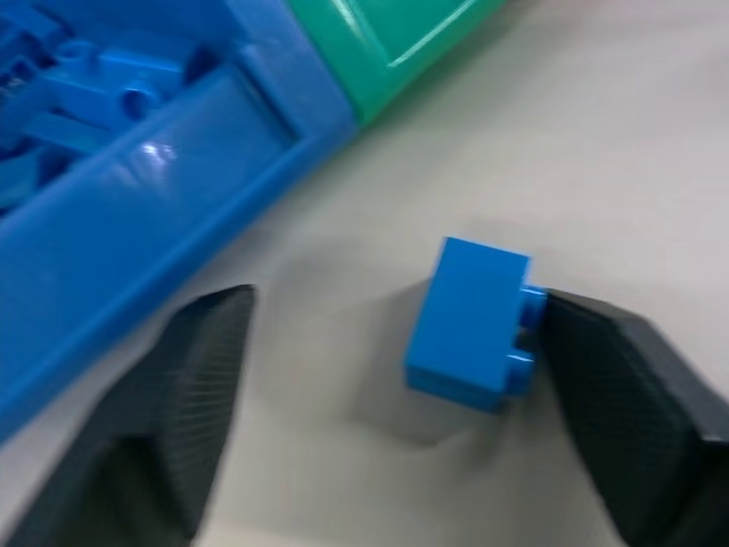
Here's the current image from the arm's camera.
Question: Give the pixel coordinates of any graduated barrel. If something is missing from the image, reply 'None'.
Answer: None

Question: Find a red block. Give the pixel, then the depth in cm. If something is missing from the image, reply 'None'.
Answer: None

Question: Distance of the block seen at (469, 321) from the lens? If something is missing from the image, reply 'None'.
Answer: The depth of the block seen at (469, 321) is 8.9 cm.

